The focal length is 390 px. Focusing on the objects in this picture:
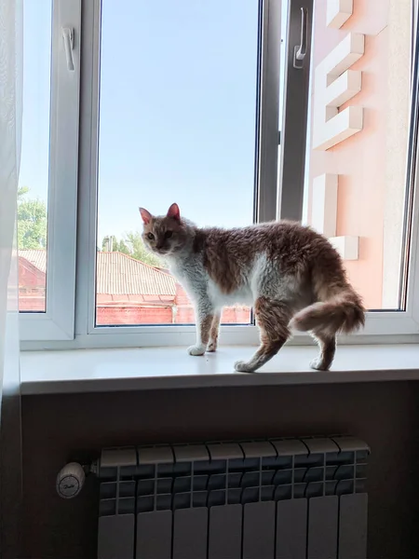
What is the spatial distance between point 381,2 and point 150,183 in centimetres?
102

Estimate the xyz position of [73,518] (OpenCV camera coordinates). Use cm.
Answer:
(-34, 59, 96)

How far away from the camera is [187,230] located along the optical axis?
1086 millimetres

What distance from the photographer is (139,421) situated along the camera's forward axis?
3.23ft

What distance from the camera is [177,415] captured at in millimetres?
1004

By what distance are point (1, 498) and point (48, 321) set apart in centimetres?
48

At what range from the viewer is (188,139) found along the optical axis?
4.01 feet

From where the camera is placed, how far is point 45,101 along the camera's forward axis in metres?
1.10

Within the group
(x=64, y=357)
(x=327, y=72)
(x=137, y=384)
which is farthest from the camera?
(x=327, y=72)

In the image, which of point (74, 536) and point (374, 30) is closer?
point (74, 536)

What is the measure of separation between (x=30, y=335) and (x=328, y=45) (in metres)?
1.31

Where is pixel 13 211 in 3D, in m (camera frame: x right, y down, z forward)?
(-0.36, -0.12, 0.71)

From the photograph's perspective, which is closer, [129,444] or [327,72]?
[129,444]

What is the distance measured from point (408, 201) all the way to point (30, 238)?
50.5 inches

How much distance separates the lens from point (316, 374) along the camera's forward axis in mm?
951

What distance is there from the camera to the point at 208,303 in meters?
1.07

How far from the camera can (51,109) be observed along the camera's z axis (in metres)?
1.10

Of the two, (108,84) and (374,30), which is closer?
(108,84)

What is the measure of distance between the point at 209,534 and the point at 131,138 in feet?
3.57

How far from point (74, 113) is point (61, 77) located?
103mm

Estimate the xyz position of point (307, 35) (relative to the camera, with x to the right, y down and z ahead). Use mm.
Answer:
(301, -745, 1188)

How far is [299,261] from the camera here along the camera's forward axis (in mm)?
951

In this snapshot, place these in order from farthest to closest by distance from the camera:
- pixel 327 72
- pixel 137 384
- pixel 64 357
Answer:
pixel 327 72 > pixel 64 357 > pixel 137 384
